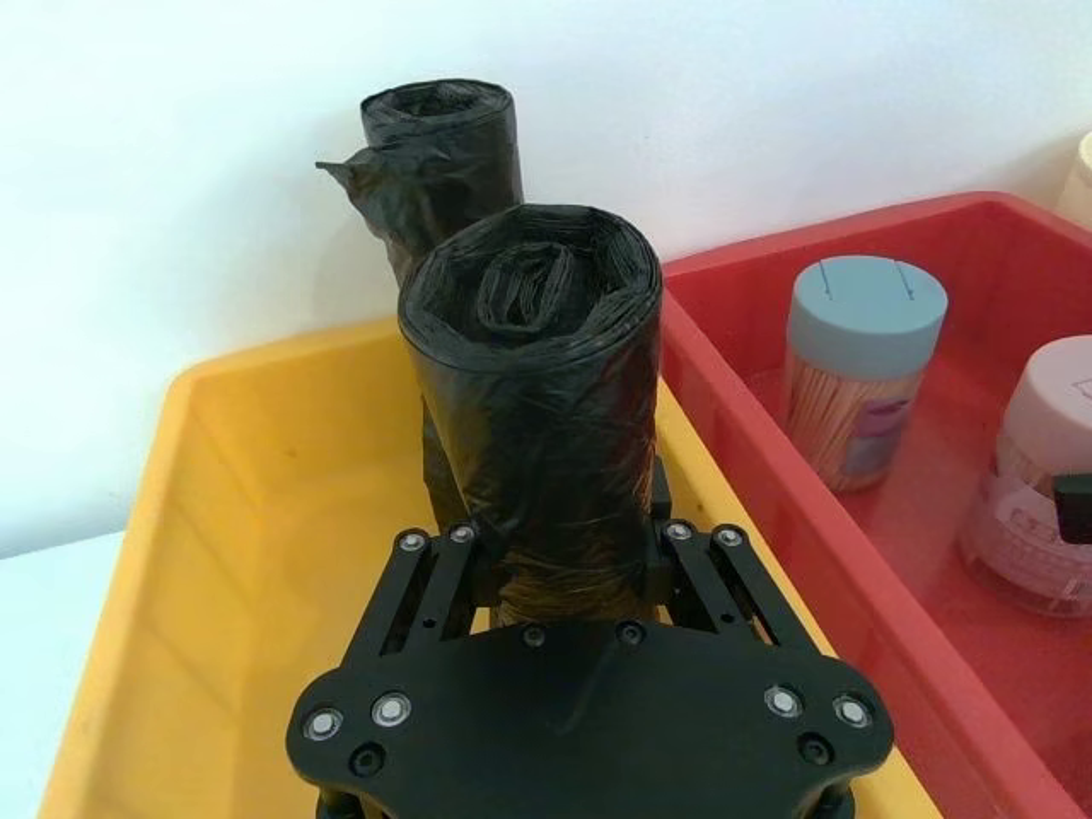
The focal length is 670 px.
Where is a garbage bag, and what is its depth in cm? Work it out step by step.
Position in the image: (529, 316)
Edge pixels: (432, 413), (652, 413)
Span in the image = 652 - 432 = 220 px
Real span ~ 3.9 cm
Distance from the camera = focal length * real span / span in the image = 670 * 3.9 / 220 = 11.9 cm
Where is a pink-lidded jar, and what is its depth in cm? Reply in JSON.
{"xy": [1026, 538], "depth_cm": 20.7}
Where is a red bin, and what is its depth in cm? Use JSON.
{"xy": [889, 618], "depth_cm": 15.6}
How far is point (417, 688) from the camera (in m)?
0.105
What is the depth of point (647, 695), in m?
0.101
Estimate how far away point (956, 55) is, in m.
0.270
